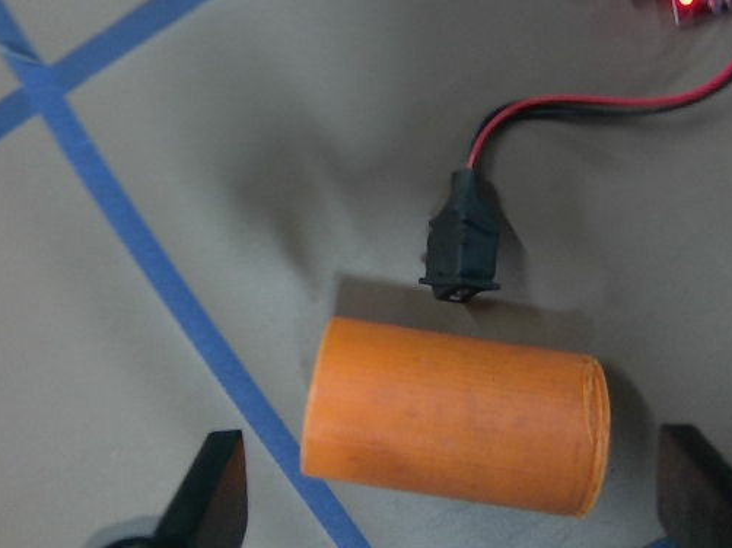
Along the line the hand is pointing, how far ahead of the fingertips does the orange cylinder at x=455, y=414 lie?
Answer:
2.3 centimetres from the fingertips.
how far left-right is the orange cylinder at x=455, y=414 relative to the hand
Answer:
That's 0.4 centimetres right.
